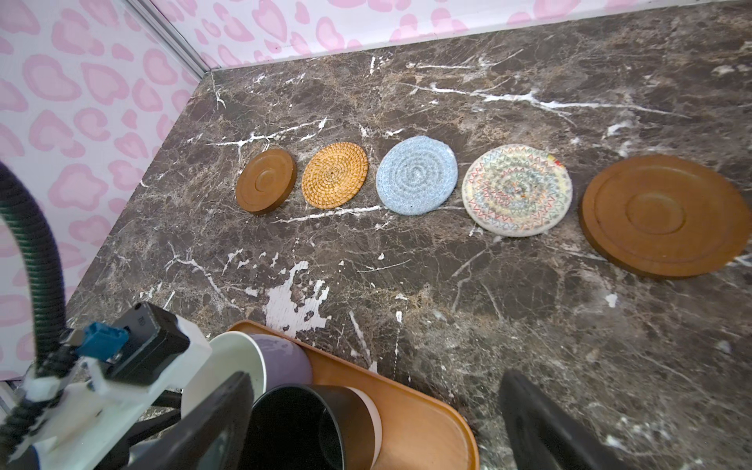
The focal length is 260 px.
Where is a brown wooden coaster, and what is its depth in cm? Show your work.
Position in the image: (264, 185)
Endpoints: (247, 211), (285, 152)
Size in pixels = √((285 − 247)² + (211 − 152)²) = 70 px
Actual size ≈ 10.7 cm
Distance = focal length × actual size ÷ size in pixels = 260 × 10.7 ÷ 70 = 39.7 cm
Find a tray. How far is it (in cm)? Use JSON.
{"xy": [429, 439], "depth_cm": 23.2}
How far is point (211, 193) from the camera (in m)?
0.474
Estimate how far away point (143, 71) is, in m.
0.606
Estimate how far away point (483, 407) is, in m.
0.231
